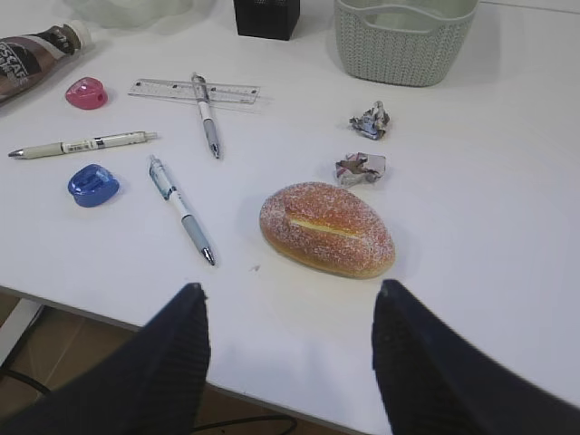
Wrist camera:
The z-distance from the camera to the surface at 140,123 is 496 mm.
In terms of distance to the camera, between the surface at 197,181 and the surface at 350,78 the larger belongs to the surface at 350,78.
The surface at 440,207 sits 410 mm from the camera.
The surface at 76,198 appears at a camera distance of 414 mm.
